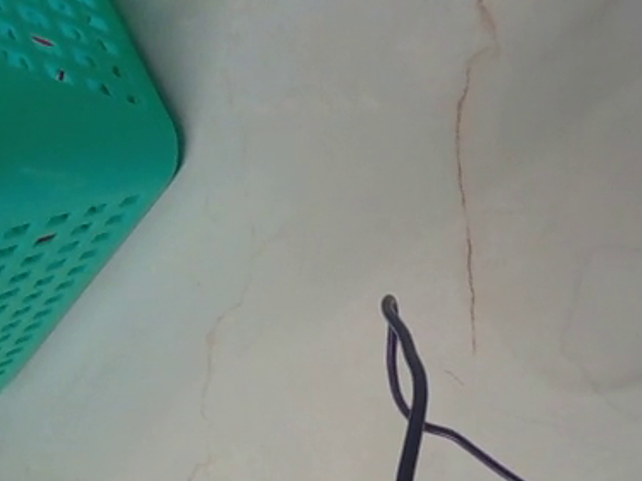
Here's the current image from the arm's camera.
### Compute the depth of the point at column 156, row 355 in camera coordinates.
about 257mm

### How far apart, point to point, are the point at column 69, row 267 and the point at column 579, row 286?
about 172mm

### What's the camera's distance to the point at column 69, row 267?
about 241mm

### Report the point-to-point distance between the point at column 156, row 355 and the point at column 447, row 93.
about 151mm

### Which is farther away in this picture, the point at column 254, row 100 or the point at column 594, row 423?
the point at column 254, row 100

### What's the depth to the point at column 500, row 36?
about 160mm

### what is distance between the point at column 594, row 423 and the point at column 500, row 36
about 94mm

